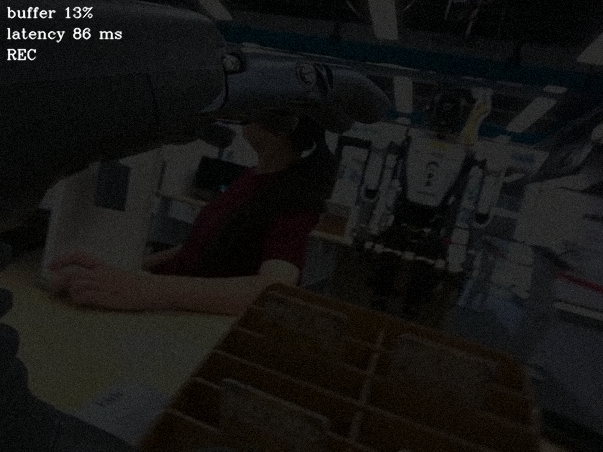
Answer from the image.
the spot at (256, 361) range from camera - 27 cm.
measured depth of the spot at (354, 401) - 24 cm.
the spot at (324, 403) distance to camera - 24 cm.
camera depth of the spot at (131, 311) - 57 cm.
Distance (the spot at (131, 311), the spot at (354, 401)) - 43 cm.
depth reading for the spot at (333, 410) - 24 cm.
